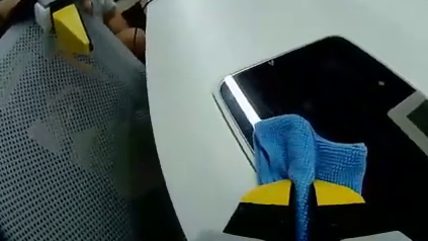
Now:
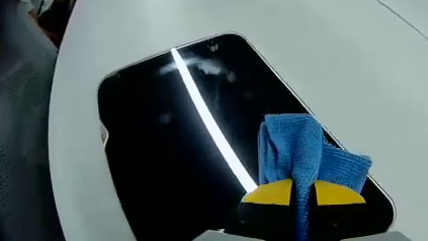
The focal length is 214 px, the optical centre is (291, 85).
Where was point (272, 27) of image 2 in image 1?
[362, 30]
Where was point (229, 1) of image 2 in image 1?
[314, 10]
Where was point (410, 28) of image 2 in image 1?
out of view
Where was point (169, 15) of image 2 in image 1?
[266, 25]
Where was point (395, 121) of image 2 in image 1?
out of view
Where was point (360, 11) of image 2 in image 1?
[420, 11]
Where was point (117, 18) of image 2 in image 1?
[209, 30]
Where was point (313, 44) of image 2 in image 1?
[397, 40]
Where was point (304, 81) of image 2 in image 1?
[403, 69]
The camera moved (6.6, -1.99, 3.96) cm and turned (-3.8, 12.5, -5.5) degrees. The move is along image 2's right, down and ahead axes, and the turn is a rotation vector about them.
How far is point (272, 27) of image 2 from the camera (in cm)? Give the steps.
Match in image 1: (362, 30)
Lens distortion: too large to triangulate
Depth by eye ~ 24.6 cm
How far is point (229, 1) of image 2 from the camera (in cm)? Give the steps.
Match in image 1: (314, 10)
Lens distortion: too large to triangulate
Depth by eye ~ 27.0 cm
